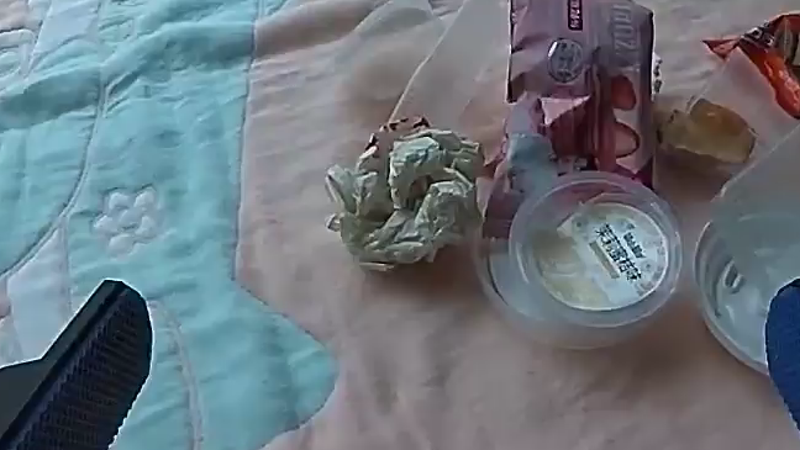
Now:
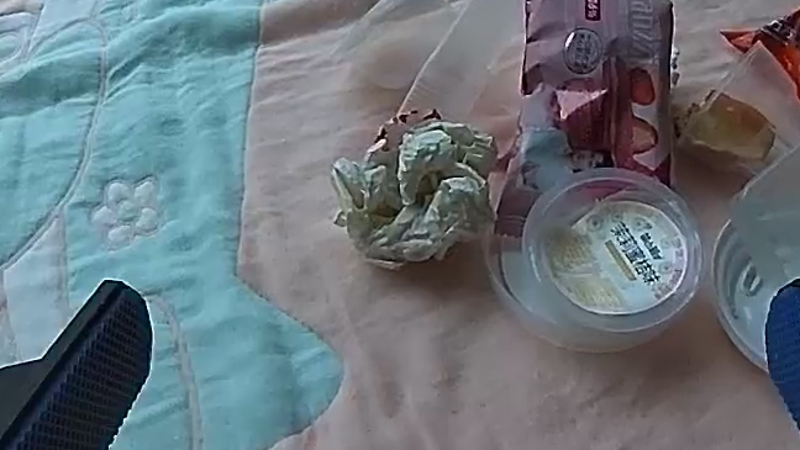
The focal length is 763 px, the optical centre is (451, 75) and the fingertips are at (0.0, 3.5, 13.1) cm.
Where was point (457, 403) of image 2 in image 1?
[449, 401]
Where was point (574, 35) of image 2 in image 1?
[557, 44]
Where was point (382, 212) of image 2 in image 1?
[373, 216]
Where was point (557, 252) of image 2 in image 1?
[543, 253]
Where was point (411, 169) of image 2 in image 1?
[401, 175]
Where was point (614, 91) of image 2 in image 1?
[596, 98]
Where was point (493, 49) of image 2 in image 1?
[481, 60]
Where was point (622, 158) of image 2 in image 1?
[605, 162]
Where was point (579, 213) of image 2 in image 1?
[564, 216]
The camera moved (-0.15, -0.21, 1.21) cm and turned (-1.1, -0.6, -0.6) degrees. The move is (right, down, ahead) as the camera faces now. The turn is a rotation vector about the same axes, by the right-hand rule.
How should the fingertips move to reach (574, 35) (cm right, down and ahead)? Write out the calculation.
Same point in image 1: (557, 44)
Lens distortion: small
Without the rotation = (557, 44) rotated by (1.1, 0.6, 0.6) degrees = (566, 30)
Parallax in x = 566 − 574 = -8 px, too small to triangulate
Depth ≈ 32.8 cm
Right of the camera = (x − centre x) × depth / focal length = (574 − 451) × 32.8 / 763 = 5.3 cm
Down from the camera = (y − centre y) × depth / focal length = (35 − 75) × 32.8 / 763 = -1.7 cm
Offset = (right, down, depth) − fingertips = (5.3, -1.7, 32.8) − (0.0, 3.5, 13.1) = (5.3, -5.2, 19.7) cm
Between the fingers? no
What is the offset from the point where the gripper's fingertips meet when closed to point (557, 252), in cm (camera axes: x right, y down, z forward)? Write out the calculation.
Same point in image 1: (543, 253)
Lens distortion: small
Without the rotation = (543, 253) rotated by (1.1, 0.6, 0.6) degrees = (549, 239)
Parallax in y = 239 − 252 = -13 px
Pixels from centre = 239 − 75 = 164 px
Depth = (focal length × move down − pixels from centre × move ahead) / parallax = (763 × (-0.21) − 164 × 1.21) / (-13) = (-160.23 − 198.44) / (-13) = -358.67 / (-13) = 27.6 cm
Right of the camera = (x − centre x) × depth / focal length = (557 − 451) × 27.6 / 763 = 3.8 cm
Down from the camera = (y − centre y) × depth / focal length = (252 − 75) × 27.6 / 763 = 6.4 cm
Offset = (right, down, depth) − fingertips = (3.8, 6.4, 27.6) − (0.0, 3.5, 13.1) = (3.8, 2.9, 14.5) cm
Between the fingers? no
